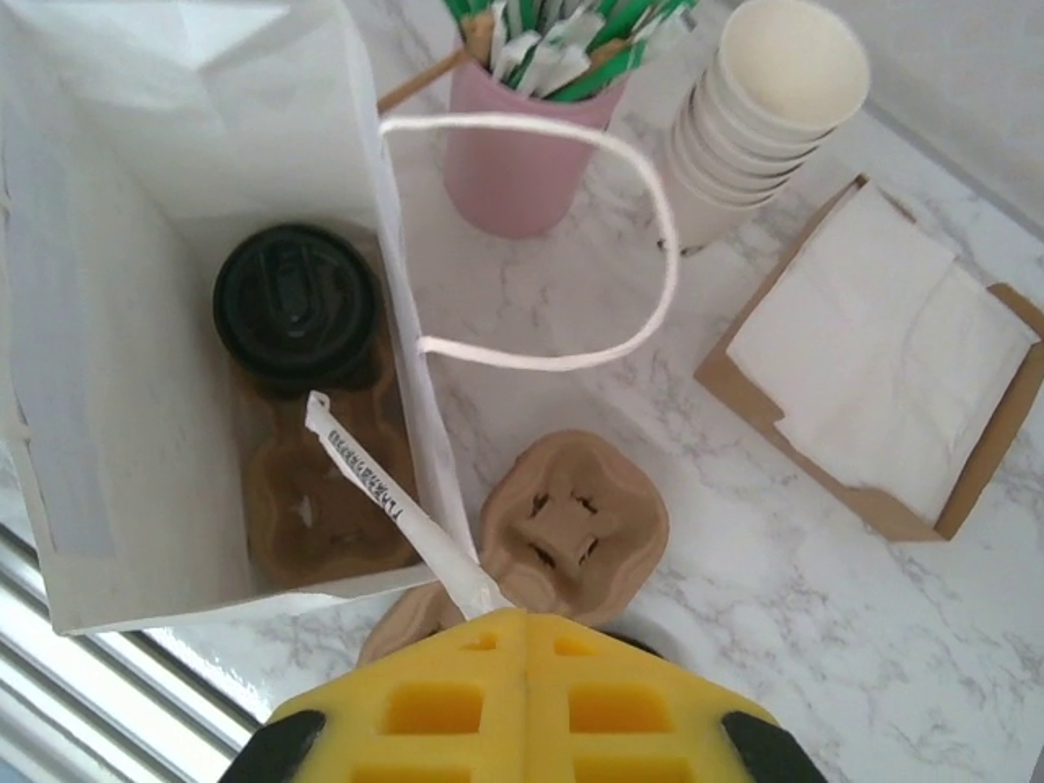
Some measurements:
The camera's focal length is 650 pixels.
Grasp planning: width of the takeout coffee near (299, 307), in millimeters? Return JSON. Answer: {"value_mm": 87}
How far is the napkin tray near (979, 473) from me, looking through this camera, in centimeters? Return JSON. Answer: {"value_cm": 47.5}
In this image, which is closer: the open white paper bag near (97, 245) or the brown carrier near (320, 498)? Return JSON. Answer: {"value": "open white paper bag"}
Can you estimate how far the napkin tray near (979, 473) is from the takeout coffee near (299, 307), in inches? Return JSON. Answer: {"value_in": 19.3}
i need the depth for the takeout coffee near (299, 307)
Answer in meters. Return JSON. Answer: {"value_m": 0.339}
